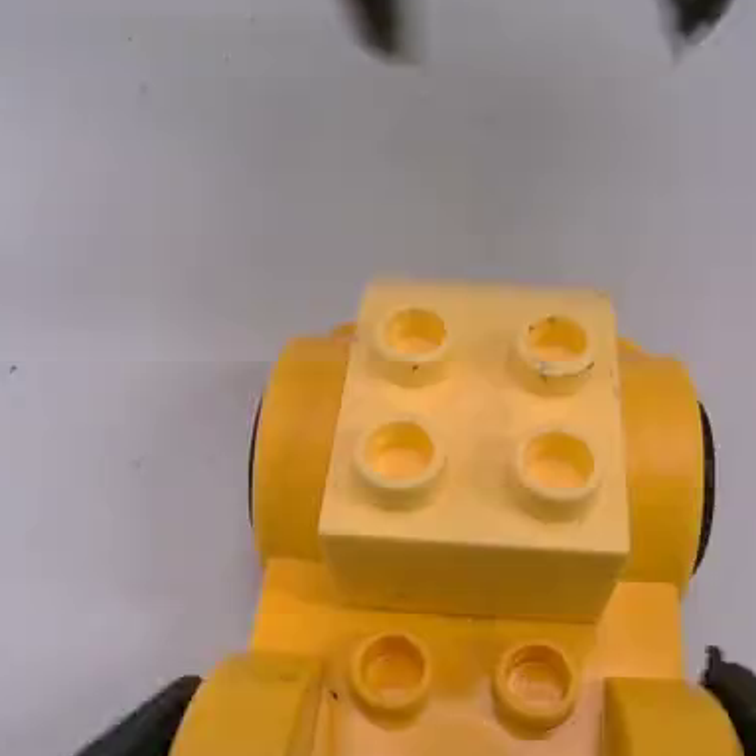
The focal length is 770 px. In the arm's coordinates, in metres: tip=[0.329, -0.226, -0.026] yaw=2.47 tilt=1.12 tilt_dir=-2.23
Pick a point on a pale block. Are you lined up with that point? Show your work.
Pale block: pixel (478, 409)
Where the gripper would land, going straight down: (457, 711)
Error right in the picture ≈ 0.004 m
Error up in the picture ≈ 0.025 m
Picture right, in the arm's axes = (cos(yaw), sin(yaw)) = (cos(2.47), sin(2.47)) = (-0.783, 0.622)
Picture up, in the arm's axes = (-sin(yaw), cos(yaw)) = (-0.622, -0.783)
Move = error right × picture right + error up × picture up = 0.004 × (-0.783, 0.622) + 0.025 × (-0.622, -0.783) = (-0.019, -0.017) m
New position = tip + move = (0.329, -0.226) + (-0.019, -0.017) = (0.310, -0.243) m
Length of the move = √((-0.019)² + (-0.017)²) = 0.025 m
Lined up (within 0.02 m)? 0.025 ≥ 0.02, so no
